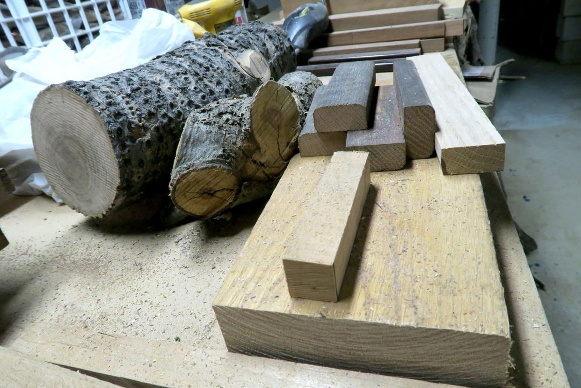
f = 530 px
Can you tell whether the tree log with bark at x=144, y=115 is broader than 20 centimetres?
Nope
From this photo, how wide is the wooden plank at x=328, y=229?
4.4 centimetres
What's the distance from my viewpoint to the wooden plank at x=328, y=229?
40.6 centimetres
